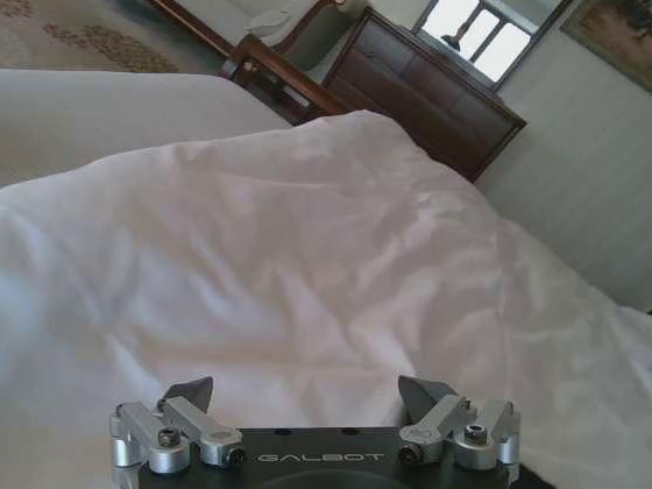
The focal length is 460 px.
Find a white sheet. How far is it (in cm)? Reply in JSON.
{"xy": [312, 262], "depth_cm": 50.4}
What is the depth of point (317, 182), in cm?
65.6
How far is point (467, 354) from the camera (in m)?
0.53
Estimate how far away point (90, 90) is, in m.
0.91
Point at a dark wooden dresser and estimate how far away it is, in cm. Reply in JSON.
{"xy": [385, 72], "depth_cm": 266.9}
